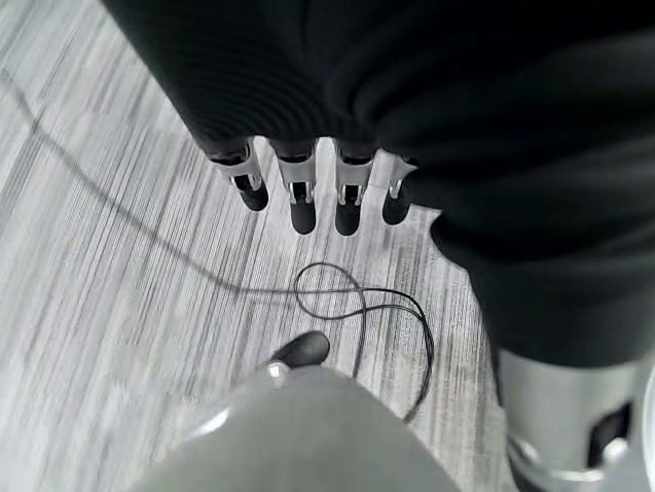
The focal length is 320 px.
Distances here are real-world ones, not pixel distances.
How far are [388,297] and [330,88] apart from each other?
0.550 meters

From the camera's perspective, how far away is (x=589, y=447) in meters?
0.083

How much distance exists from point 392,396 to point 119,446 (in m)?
0.426

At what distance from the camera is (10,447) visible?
1.457ft

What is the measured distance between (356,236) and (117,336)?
425mm

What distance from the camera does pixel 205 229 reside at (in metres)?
0.563

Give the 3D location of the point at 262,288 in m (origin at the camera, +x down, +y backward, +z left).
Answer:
(0.075, -0.552, 0.111)

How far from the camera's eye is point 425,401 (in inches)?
21.24

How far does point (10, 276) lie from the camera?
19.61 inches

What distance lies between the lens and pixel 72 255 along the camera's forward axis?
1.707ft

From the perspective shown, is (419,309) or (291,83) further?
(419,309)

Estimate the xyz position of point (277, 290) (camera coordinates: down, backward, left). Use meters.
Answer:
(0.079, -0.555, 0.087)

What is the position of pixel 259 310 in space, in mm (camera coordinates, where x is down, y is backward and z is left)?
(111, -543, 115)

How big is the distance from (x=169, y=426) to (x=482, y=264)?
568mm

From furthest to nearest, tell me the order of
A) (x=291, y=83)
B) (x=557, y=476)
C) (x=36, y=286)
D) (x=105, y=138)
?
1. (x=105, y=138)
2. (x=36, y=286)
3. (x=557, y=476)
4. (x=291, y=83)

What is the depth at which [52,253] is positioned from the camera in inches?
20.32

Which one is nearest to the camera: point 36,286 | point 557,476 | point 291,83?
point 291,83

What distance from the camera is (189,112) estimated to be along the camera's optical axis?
7.6cm

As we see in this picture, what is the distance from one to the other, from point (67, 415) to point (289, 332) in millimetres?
342

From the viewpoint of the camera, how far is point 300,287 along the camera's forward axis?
562 millimetres

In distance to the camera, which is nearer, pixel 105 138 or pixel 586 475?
pixel 586 475

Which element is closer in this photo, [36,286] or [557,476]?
[557,476]

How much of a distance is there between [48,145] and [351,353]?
0.617 meters
